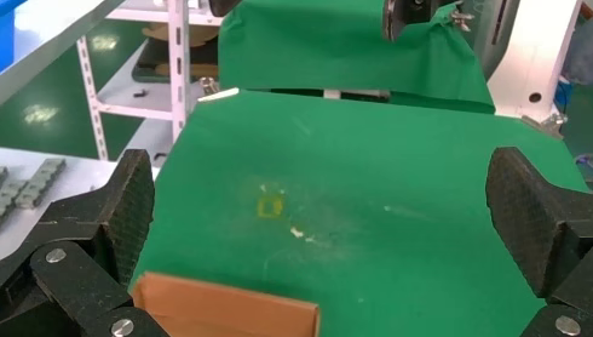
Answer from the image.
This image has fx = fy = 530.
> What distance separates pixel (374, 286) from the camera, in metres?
0.589 m
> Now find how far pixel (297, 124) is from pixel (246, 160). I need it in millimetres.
125 mm
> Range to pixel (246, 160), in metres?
0.747 m
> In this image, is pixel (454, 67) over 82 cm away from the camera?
yes
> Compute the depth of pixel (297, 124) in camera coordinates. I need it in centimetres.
83.1 cm
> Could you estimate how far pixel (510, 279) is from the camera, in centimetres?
61.2 cm
